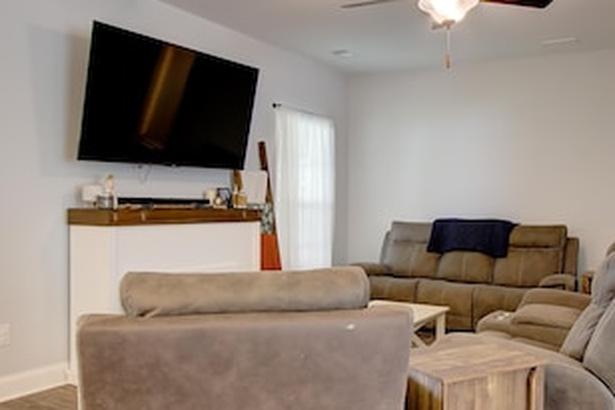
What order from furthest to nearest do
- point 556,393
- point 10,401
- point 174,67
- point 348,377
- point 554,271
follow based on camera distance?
point 554,271 → point 174,67 → point 10,401 → point 556,393 → point 348,377

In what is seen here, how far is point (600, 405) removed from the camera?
242 centimetres

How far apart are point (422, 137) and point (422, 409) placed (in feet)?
16.3

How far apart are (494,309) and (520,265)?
67 cm

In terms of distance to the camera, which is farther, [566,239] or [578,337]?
[566,239]

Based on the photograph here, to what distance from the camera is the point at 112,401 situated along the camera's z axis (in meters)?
1.69

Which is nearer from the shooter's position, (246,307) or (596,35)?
(246,307)

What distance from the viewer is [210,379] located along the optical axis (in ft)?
5.59

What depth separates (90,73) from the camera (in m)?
3.99

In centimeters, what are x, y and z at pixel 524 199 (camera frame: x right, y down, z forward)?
(219, -6, 608)

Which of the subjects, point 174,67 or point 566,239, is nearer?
point 174,67

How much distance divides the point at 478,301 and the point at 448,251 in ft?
2.90

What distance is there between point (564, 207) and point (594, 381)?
12.2 feet

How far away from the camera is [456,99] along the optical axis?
6.49 meters

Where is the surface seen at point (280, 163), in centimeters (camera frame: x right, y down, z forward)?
(-23, -40, 608)

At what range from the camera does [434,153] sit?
6639mm

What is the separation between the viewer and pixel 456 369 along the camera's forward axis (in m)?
2.09

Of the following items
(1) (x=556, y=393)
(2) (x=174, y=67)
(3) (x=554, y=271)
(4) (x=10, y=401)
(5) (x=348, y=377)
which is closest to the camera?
(5) (x=348, y=377)

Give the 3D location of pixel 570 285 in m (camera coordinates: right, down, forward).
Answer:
(2.14, 0.65, 4.88)

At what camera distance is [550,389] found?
2477mm

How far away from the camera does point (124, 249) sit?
13.2 feet

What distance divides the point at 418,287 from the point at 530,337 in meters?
1.96

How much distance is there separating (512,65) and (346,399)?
5163 mm
